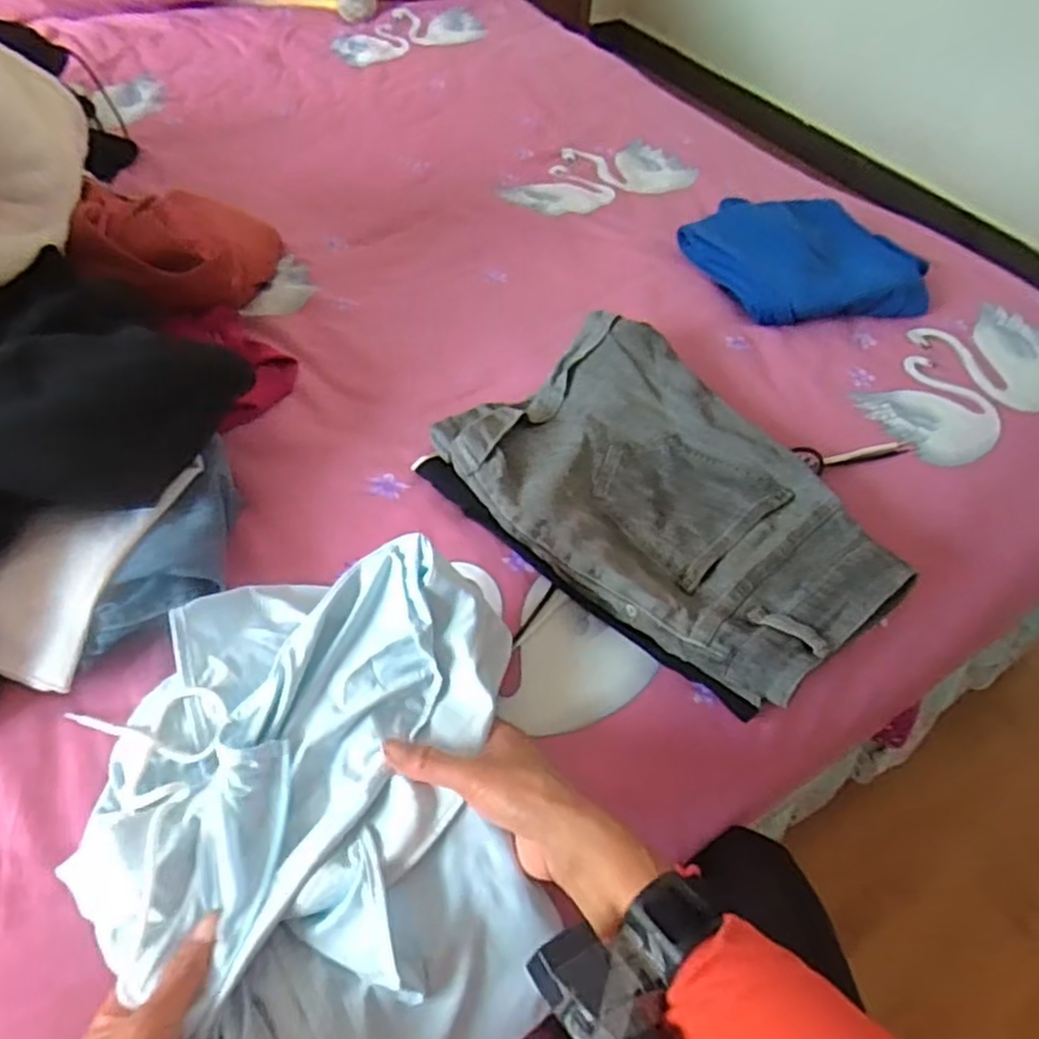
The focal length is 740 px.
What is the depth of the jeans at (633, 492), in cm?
60.7
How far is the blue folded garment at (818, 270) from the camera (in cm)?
91.5
